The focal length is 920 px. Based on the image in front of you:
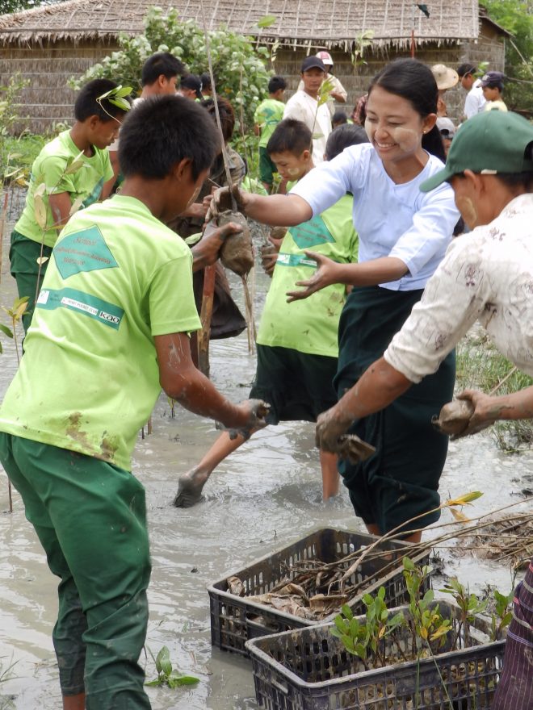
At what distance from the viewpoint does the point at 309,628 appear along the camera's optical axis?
2.74m

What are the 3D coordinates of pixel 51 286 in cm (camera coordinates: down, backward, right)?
(-18, -248, -58)

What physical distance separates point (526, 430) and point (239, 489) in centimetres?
189

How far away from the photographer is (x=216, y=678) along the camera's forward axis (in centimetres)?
309

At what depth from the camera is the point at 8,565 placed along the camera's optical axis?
387 centimetres

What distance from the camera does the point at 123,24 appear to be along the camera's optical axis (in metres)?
16.7

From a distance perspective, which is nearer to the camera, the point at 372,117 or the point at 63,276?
the point at 63,276

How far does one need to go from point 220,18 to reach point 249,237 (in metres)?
14.8

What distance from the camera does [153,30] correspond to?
10.1 metres

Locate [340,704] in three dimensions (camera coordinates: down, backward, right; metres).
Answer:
(0.93, -2.43, 0.20)

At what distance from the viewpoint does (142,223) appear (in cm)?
246

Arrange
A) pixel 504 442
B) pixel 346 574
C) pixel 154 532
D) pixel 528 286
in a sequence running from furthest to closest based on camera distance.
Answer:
pixel 504 442, pixel 154 532, pixel 346 574, pixel 528 286

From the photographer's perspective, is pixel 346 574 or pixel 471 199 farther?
pixel 346 574

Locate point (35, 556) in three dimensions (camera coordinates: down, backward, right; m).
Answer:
(0.87, -3.97, -1.00)

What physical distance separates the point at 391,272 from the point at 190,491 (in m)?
1.84

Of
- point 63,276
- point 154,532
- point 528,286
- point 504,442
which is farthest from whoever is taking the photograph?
point 504,442

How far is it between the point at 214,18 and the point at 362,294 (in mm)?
14439

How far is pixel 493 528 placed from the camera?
428 cm

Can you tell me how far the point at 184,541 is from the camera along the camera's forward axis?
4199 mm

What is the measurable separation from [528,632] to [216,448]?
2.62m

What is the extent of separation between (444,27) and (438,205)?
1437 cm

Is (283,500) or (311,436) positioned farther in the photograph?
(311,436)

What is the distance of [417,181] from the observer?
345cm
